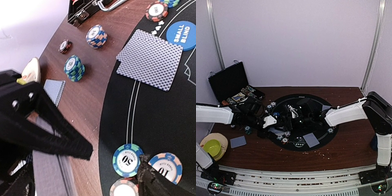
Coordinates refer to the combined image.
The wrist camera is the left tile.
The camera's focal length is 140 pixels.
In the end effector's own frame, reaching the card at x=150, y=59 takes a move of 0.09 meters to the right, 0.07 meters up and 0.11 meters forward.
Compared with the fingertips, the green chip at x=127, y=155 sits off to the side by 0.05 meters to the right.
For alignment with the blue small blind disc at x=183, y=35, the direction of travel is right.
